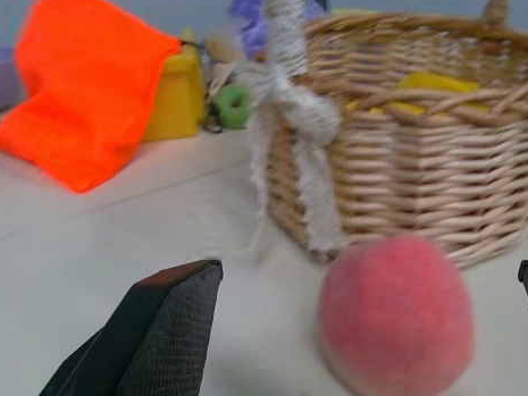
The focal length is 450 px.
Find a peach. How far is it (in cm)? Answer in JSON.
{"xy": [396, 318], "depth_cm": 16.1}
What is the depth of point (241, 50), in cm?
46.5
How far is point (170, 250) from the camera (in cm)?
28.4
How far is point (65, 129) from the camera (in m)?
0.373
